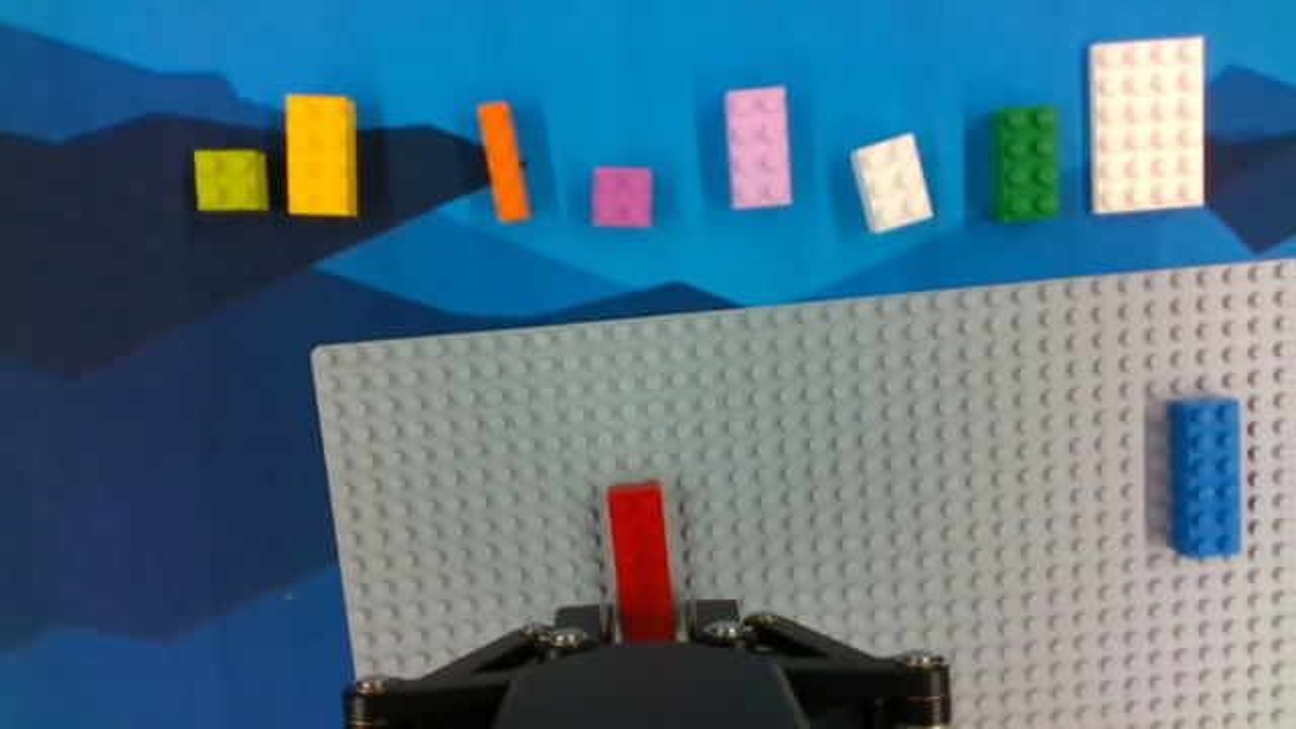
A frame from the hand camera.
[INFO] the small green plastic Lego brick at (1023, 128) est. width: 0.018 metres.
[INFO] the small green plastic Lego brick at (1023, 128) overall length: 0.031 metres.
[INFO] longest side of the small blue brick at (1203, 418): 0.047 metres.
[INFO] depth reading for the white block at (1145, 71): 0.266 metres.
